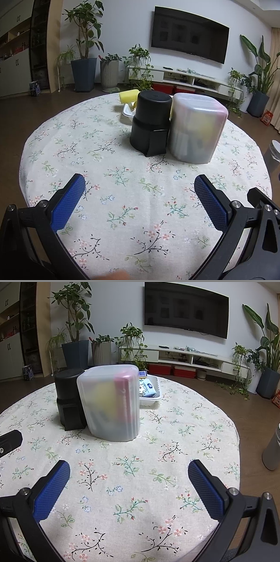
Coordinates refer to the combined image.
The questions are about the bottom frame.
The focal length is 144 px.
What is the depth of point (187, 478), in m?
0.197
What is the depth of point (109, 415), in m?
0.241
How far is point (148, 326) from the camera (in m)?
1.789
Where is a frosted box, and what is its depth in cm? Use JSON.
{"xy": [110, 402], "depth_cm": 22.9}
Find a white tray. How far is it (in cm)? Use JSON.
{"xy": [150, 400], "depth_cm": 35.0}
